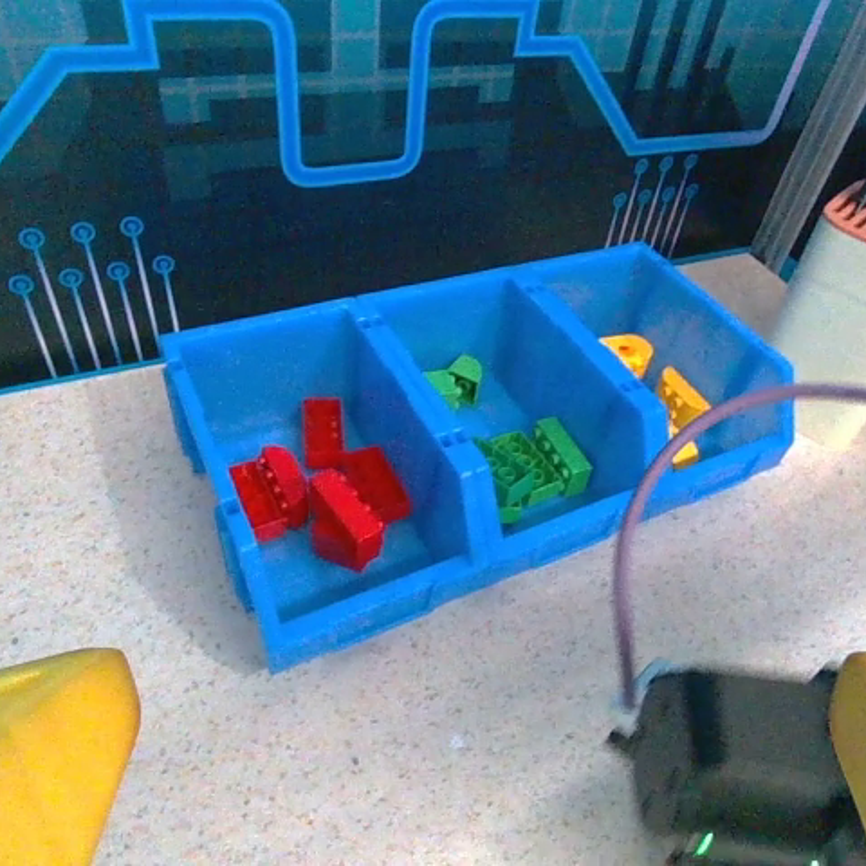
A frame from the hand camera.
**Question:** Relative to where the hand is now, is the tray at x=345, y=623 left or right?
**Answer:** The answer is left.

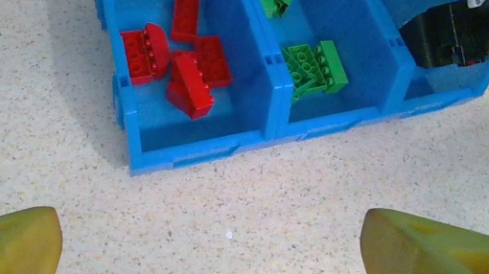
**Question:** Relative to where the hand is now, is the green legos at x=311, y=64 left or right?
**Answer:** The answer is right.

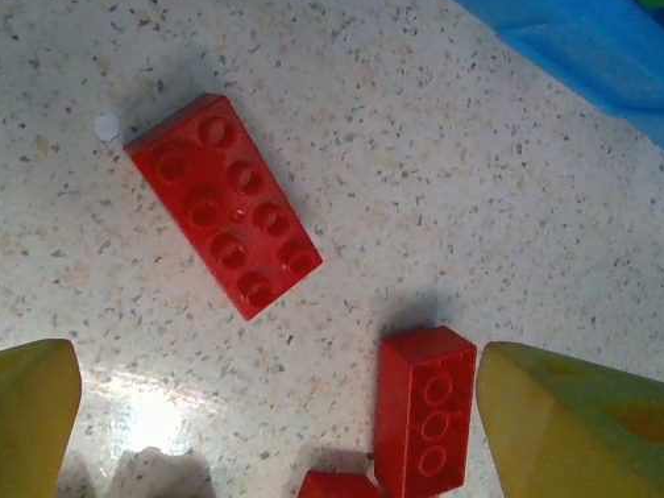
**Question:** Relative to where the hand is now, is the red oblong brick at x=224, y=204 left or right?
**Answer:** The answer is left.

